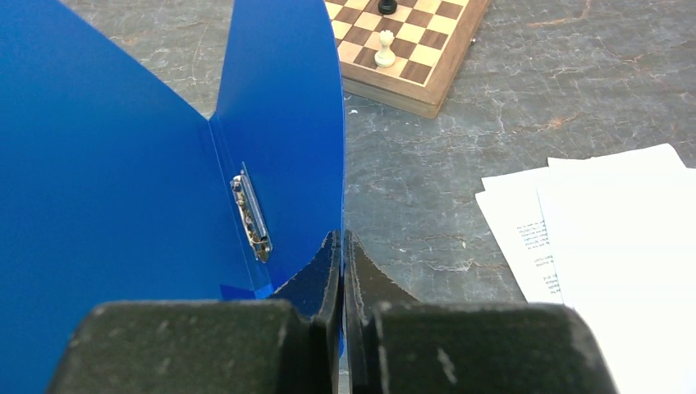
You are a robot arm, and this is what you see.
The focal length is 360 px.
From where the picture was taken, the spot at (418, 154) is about 39.0 centimeters away.
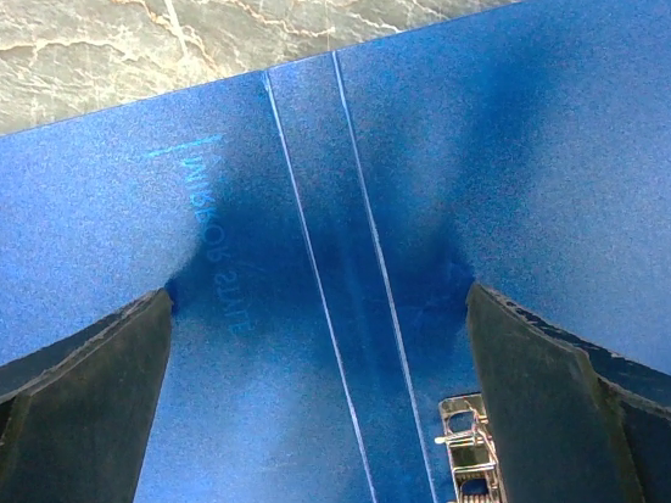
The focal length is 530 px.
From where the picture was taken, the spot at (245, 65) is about 13.2 centimeters away.
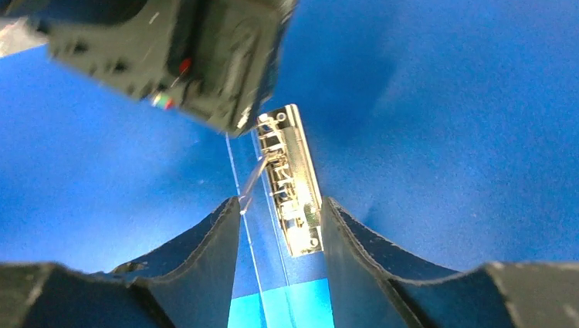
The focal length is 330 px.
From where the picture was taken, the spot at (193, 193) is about 23.5 centimeters away.
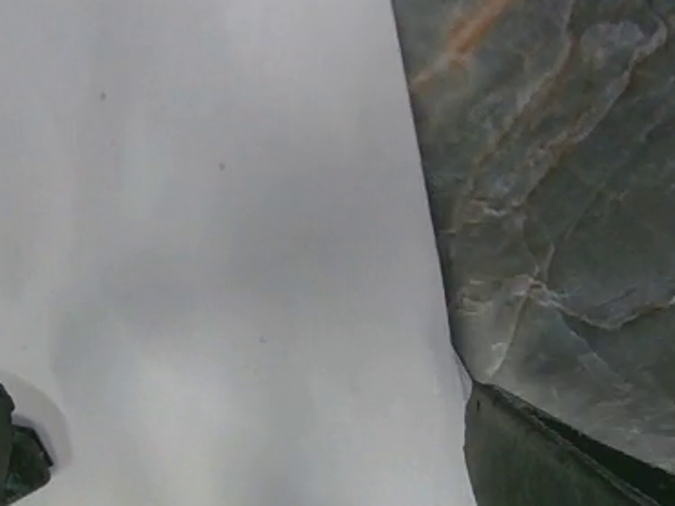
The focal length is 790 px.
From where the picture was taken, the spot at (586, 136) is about 15.3 centimeters away.
